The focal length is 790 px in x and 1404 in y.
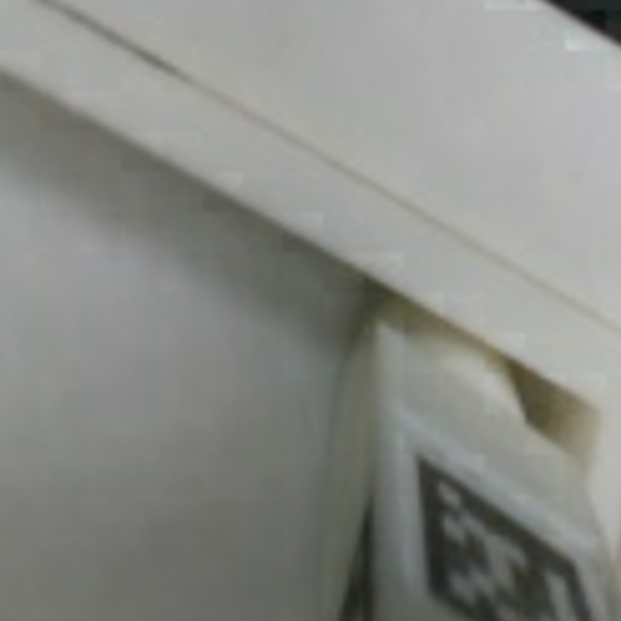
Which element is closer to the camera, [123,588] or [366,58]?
[366,58]

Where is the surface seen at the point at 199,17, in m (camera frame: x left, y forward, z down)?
(0.014, 0.105, -0.021)

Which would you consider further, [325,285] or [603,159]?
[325,285]

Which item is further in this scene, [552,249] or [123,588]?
[123,588]

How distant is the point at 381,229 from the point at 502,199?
0.054 feet

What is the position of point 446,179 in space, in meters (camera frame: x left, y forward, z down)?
(-0.018, 0.105, -0.010)

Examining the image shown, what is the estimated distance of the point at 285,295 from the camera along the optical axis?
136 millimetres

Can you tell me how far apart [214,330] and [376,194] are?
1.64 inches

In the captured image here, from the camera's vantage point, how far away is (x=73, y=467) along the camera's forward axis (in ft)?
0.471

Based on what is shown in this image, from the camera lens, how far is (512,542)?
0.084 m

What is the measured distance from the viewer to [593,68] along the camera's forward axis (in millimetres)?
101

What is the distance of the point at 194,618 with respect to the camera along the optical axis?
14.6 cm

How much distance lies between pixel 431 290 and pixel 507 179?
0.013m

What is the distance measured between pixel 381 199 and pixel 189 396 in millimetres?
48

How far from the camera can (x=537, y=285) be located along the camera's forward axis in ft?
0.349

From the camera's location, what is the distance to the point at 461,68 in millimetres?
103

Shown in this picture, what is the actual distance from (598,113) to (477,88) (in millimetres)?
16

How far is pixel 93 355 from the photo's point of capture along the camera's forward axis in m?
0.141

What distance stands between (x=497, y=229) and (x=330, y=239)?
2.3 centimetres

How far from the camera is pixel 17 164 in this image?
0.137 metres

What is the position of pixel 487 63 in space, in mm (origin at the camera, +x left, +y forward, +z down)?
(-23, 102, -18)
